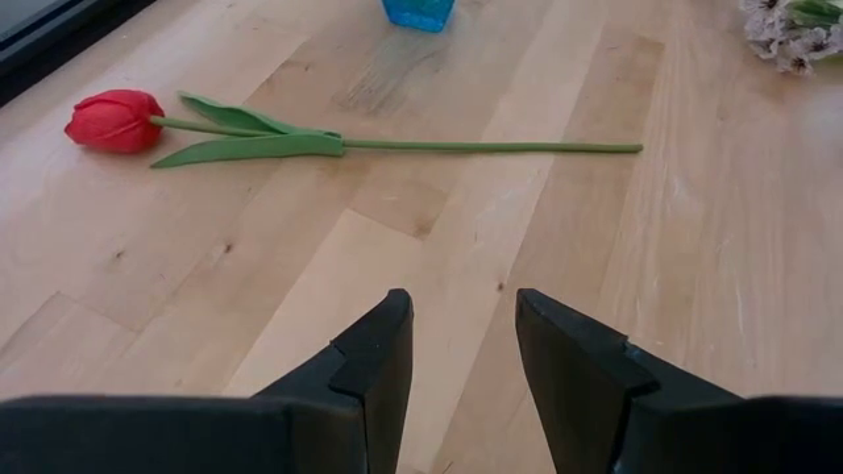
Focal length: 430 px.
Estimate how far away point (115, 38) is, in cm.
28.1
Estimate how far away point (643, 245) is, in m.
0.237
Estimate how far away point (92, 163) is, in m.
0.230
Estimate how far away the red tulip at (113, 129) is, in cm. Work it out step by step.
Real size ≈ 3.2 cm
Edges: (111, 152), (118, 90)
Size in pixels = √((118 - 111)² + (152 - 90)²) = 62 px
Distance from the camera = focal length · real size / size in pixels = 430 · 3.2 / 62 = 22.2 cm
